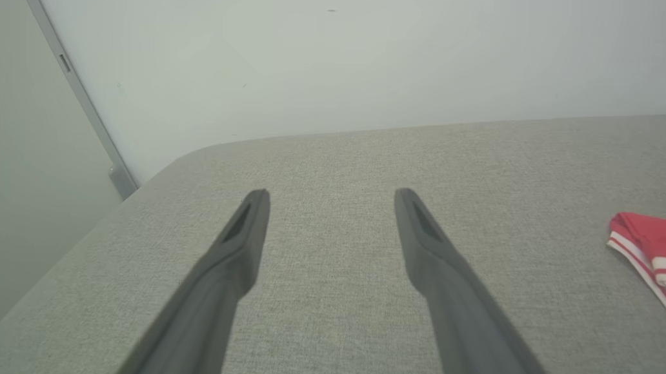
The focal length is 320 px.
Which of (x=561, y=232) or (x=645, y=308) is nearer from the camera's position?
(x=645, y=308)

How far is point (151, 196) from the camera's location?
16.49 inches

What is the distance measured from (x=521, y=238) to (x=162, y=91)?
0.773 meters

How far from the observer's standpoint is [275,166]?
41.9 centimetres

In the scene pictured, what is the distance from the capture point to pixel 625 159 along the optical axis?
303 millimetres

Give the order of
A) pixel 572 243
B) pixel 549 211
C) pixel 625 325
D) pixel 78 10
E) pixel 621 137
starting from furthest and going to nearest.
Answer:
pixel 78 10
pixel 621 137
pixel 549 211
pixel 572 243
pixel 625 325

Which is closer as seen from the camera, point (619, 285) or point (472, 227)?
point (619, 285)

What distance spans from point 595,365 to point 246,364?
0.680 ft

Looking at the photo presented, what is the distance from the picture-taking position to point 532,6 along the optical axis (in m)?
0.504

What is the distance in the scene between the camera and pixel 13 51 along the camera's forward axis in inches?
23.90

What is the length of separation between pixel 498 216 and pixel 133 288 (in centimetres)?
32.4

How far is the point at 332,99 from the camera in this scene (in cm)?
66.1

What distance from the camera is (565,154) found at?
0.330 meters

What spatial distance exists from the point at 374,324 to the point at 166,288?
0.177m

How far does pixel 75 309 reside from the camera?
0.893ft

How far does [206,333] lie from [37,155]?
0.858 m

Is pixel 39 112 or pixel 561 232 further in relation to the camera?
pixel 39 112

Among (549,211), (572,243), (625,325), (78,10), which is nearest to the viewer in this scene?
(625,325)

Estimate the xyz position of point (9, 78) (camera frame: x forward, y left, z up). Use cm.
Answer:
(60.6, 64.5, 21.5)

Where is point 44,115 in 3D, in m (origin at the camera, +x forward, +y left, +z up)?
(0.675, 0.629, 0.156)

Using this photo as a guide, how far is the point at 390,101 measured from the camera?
64.2 cm

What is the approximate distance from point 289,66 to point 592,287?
1.974 ft

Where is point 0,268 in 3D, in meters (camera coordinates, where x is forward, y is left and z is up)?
(0.603, 0.647, -0.160)
